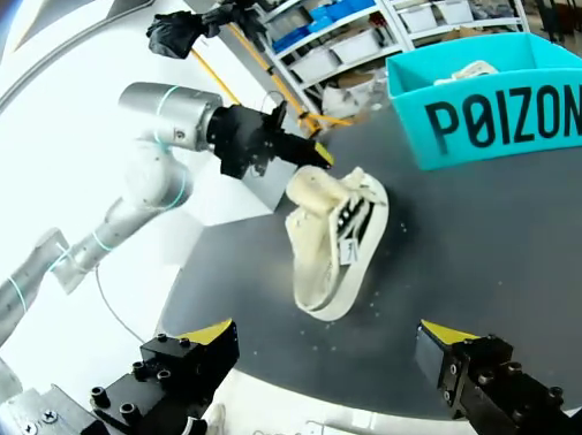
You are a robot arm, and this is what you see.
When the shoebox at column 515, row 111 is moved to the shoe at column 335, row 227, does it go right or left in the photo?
left
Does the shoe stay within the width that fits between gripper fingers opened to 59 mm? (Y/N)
N
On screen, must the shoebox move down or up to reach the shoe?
down
